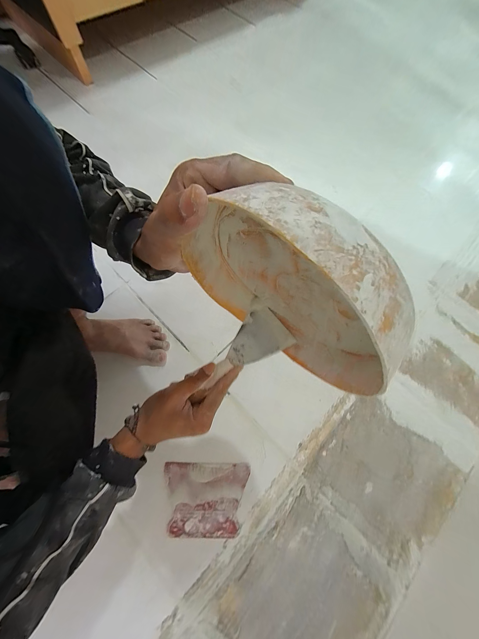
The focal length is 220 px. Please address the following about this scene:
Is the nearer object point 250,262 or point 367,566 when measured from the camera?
point 250,262

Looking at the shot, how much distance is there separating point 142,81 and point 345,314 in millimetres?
1179

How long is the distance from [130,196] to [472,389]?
78.4 centimetres

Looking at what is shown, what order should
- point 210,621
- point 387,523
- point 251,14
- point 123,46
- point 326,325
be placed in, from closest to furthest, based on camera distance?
point 326,325 < point 210,621 < point 387,523 < point 123,46 < point 251,14

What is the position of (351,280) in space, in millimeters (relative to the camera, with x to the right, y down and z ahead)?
(51, -18, 99)

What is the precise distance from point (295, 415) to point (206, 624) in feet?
1.231

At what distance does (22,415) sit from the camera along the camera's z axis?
0.230 metres

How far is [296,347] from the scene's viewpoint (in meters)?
0.279

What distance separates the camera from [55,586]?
0.210 metres

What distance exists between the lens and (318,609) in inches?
15.26

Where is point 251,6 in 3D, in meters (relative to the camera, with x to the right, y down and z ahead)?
(0.052, -1.311, 0.921)

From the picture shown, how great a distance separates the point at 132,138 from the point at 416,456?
131.3 centimetres

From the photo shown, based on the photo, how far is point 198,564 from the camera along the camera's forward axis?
15.79 inches

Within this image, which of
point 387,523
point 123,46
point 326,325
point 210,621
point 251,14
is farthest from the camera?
point 251,14

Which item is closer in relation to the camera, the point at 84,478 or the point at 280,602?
the point at 84,478

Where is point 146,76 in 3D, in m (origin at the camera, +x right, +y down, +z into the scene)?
(-0.349, -0.914, 0.826)

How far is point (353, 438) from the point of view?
484mm

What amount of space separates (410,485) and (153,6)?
1.517 meters

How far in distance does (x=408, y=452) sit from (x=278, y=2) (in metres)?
1.781

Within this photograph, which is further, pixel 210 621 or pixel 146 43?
pixel 146 43

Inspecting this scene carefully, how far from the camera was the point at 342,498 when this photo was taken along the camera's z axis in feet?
1.463

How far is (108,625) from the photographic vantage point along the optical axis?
14.57 inches

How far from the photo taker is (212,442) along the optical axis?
18.48 inches
